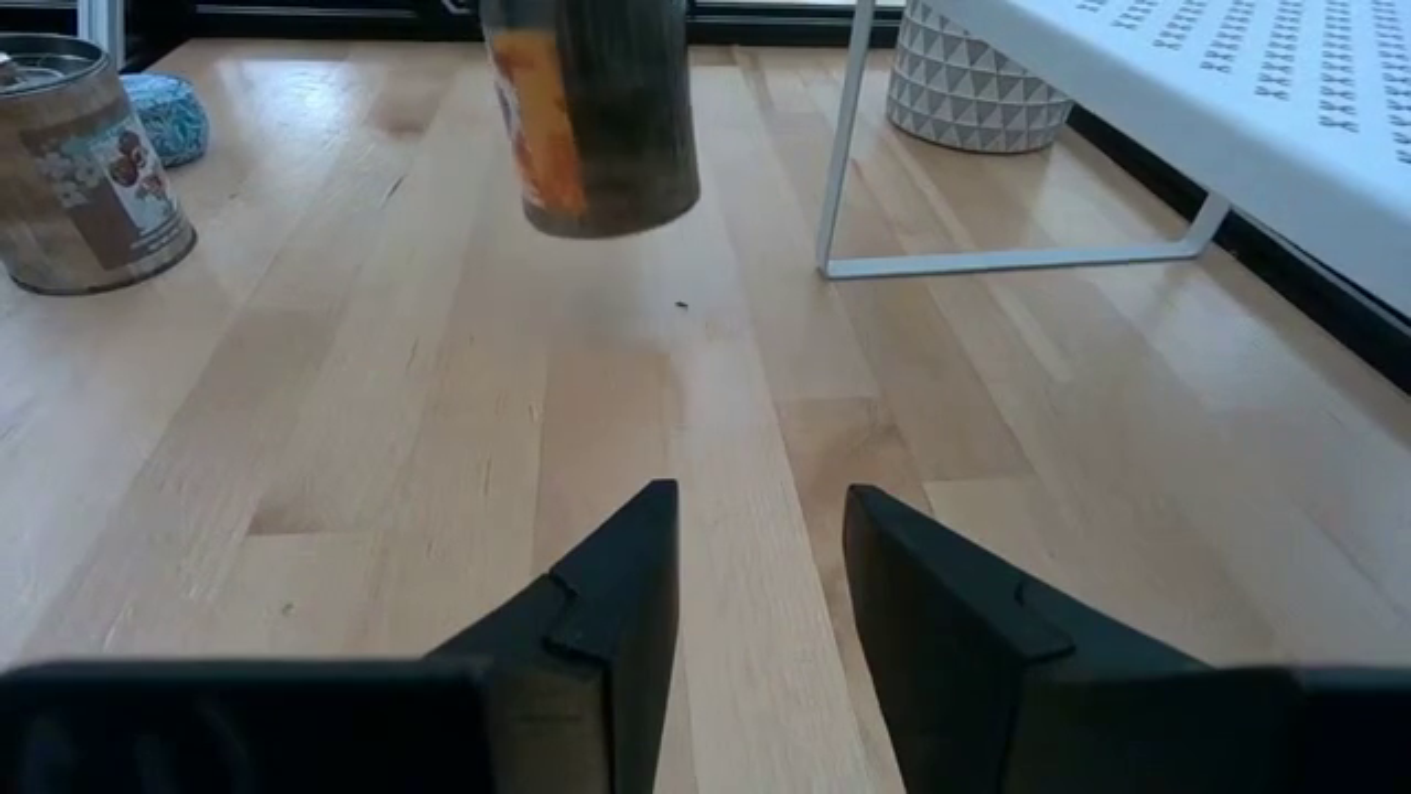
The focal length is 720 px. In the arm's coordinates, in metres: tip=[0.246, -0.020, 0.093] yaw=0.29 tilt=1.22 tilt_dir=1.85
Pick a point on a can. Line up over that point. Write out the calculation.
Can: at (585, 56)
Going straight down, the gripper lands: below the picture
Gap right in the picture ≈ -0.051 m
Gap up in the picture ≈ 0.197 m
Picture right, in the arm's axes = (cos(yaw), sin(yaw)) = (cos(0.29), sin(0.29)) = (0.958, 0.286)
Picture up, in the arm's axes = (-sin(yaw), cos(yaw)) = (-0.286, 0.958)
Move = gap right * picture right + gap up * picture up = -0.051 * (0.958, 0.286) + 0.197 * (-0.286, 0.958) = (-0.105, 0.174) m
New position = tip + move = (0.246, -0.020) + (-0.105, 0.174) = (0.141, 0.154) m
Distance to move = sqrt((-0.105)^2 + 0.174^2) = 0.203 m
Lined up already (within 0.02 m)? 0.203 >= 0.02, so no
